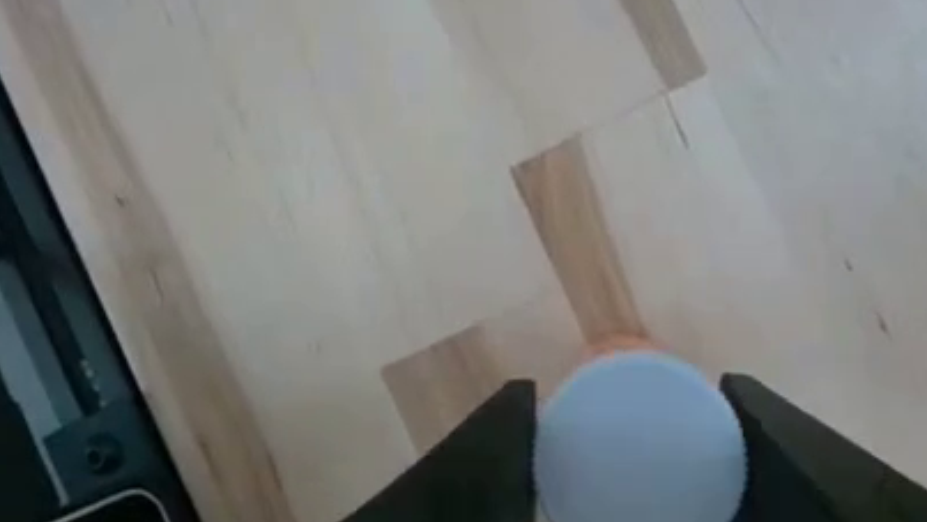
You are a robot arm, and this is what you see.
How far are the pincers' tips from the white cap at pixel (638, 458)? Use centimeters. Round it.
Roughly 2 cm
